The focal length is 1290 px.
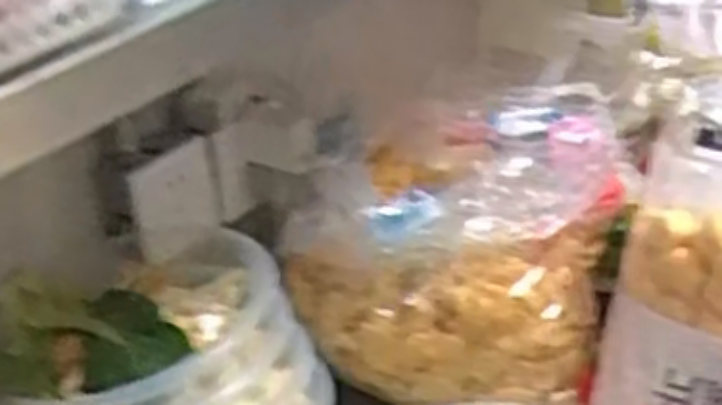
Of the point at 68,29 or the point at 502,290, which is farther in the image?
the point at 502,290

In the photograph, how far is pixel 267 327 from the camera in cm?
98.9

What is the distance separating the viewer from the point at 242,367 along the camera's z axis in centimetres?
93.2

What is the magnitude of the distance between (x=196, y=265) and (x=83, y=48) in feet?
1.437

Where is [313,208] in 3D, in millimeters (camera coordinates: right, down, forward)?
(-38, 5, 1064)

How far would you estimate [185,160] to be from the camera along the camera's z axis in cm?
105.2

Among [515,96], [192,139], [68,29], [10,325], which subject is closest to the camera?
[68,29]

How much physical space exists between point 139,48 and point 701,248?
1.641ft

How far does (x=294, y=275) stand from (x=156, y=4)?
1.506ft

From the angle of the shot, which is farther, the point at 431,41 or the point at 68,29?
the point at 431,41

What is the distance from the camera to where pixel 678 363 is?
38.04 inches

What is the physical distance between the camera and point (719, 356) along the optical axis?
95.9 cm

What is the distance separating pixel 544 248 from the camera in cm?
105.9

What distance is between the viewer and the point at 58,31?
60.5cm

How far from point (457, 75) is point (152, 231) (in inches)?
20.06

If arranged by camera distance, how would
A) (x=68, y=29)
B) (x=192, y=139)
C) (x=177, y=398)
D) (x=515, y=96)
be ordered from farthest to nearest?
(x=515, y=96), (x=192, y=139), (x=177, y=398), (x=68, y=29)

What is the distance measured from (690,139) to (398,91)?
1.755ft

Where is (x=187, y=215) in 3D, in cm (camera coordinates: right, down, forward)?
(-13.8, 1.1, 103.5)

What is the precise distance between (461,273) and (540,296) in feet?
0.245

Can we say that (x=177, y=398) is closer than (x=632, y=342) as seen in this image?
Yes

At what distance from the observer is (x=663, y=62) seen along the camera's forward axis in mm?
1425

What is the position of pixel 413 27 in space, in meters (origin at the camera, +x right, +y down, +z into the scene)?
(0.056, -0.184, 1.361)

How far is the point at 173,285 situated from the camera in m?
1.015
